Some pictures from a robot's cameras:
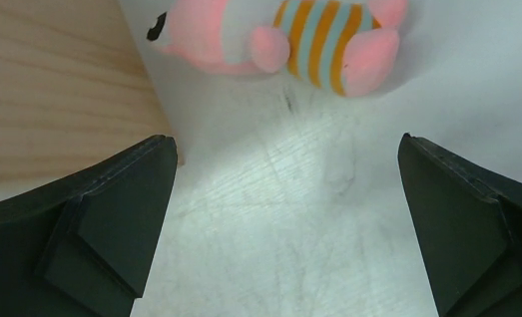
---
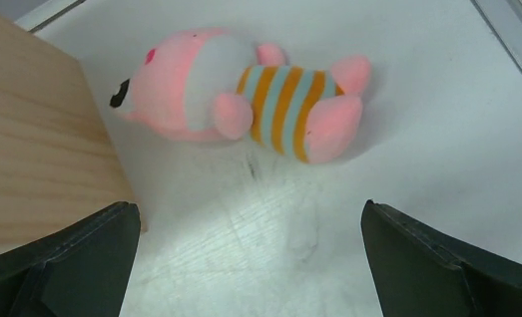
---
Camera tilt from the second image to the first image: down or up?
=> down
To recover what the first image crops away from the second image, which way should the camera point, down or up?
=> up
